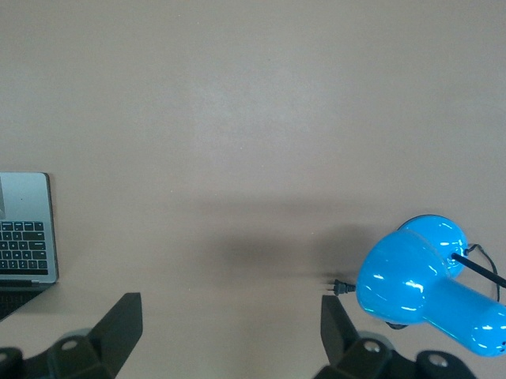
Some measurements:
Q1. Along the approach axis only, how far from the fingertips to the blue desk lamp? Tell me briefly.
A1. Approximately 16 centimeters.

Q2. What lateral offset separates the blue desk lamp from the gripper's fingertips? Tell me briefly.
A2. Roughly 18 centimeters to the right for the blue desk lamp.

